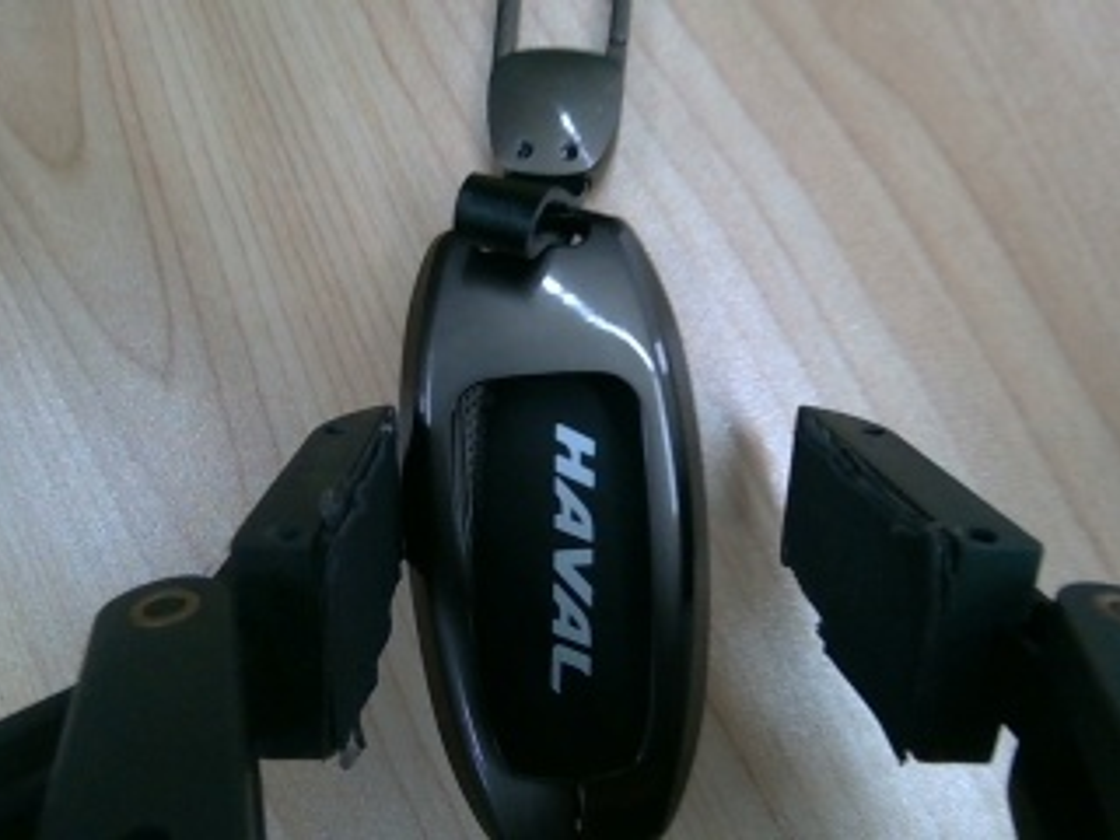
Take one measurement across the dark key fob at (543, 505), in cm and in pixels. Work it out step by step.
Physical span ≈ 3.8 cm
Edges: (404, 505), (701, 505)
Span in the image = 701 - 404 = 297 px
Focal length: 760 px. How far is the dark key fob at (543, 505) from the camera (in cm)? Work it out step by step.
Depth = focal length · physical span / span in the image = 760 · 3.8 / 297 = 9.7 cm
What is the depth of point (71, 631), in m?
0.119
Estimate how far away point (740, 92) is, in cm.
12.3
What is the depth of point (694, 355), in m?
0.119
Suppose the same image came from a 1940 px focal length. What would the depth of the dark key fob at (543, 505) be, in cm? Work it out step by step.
Depth = focal length · physical span / span in the image = 1940 · 3.8 / 297 = 24.8 cm
